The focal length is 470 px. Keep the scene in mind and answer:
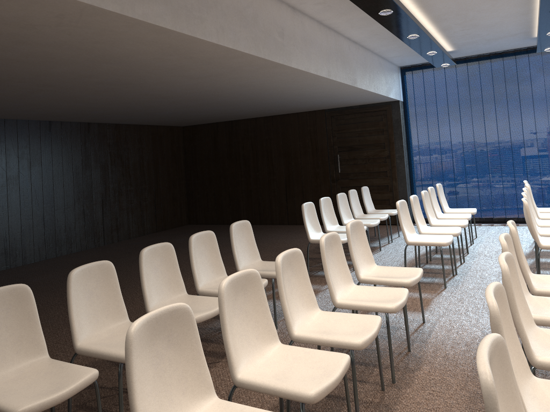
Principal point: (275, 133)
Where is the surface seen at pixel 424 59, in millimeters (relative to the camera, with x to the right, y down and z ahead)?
(2825, -1396, 8921)

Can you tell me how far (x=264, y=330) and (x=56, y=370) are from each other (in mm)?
1092

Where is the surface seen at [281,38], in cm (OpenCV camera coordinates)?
(6, -100, 493)

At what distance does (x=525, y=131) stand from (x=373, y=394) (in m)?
6.95

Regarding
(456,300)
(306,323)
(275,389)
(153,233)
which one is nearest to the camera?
(275,389)

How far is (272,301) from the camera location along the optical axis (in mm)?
4895

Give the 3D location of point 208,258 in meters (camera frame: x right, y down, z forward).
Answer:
(-0.58, 1.09, 4.07)

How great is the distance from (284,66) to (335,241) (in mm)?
2154

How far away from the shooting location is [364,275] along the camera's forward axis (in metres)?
3.87

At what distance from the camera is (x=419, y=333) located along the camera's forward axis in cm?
378

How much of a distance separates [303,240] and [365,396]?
555 centimetres

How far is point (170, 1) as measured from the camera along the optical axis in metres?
3.41

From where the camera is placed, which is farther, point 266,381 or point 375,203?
point 375,203

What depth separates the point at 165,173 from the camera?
11.1m

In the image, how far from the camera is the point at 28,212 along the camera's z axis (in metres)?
8.05

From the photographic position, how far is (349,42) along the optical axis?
22.6ft

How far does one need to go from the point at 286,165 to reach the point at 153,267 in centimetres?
703

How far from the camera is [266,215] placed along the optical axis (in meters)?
10.7

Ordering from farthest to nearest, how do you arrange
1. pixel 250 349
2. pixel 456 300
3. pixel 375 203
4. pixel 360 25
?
pixel 375 203
pixel 360 25
pixel 456 300
pixel 250 349

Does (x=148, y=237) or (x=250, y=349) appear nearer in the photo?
(x=250, y=349)

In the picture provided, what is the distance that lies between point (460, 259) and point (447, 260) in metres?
0.28

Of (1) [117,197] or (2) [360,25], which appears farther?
(1) [117,197]

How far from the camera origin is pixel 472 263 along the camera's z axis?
5.88 metres
